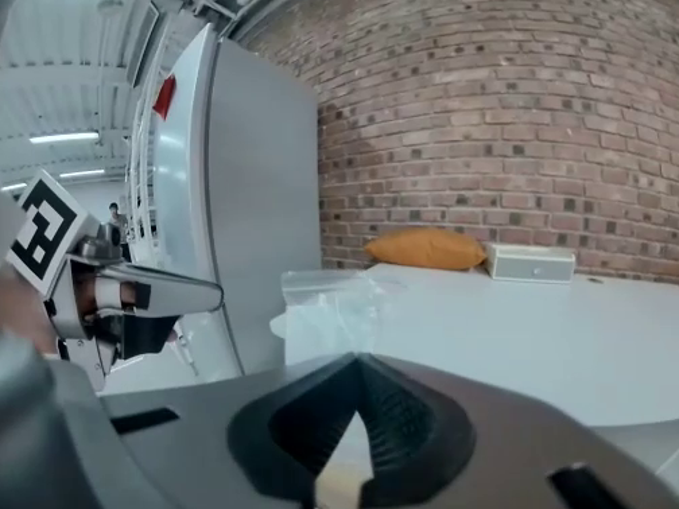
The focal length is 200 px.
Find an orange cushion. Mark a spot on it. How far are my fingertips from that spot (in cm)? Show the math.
Where the fingertips would meet: at (346, 350), depth ~ 10.7 cm
Orange cushion: at (431, 248), depth ~ 61.1 cm
Ahead = object depth - fingertip depth = 61.1 - 10.7 = 50.4 cm
Right of the fingertips ~ 23.0 cm
Down from the fingertips ~ -7.2 cm
Distance = sqrt(ahead**2 + right**2 + down**2) = sqrt(50.4**2 + 23.0**2 + (-7.2)**2) = 55.9 cm
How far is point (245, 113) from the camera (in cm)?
52.1
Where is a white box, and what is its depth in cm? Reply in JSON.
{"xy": [509, 263], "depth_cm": 50.1}
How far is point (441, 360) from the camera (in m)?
0.254
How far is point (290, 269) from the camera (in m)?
0.799
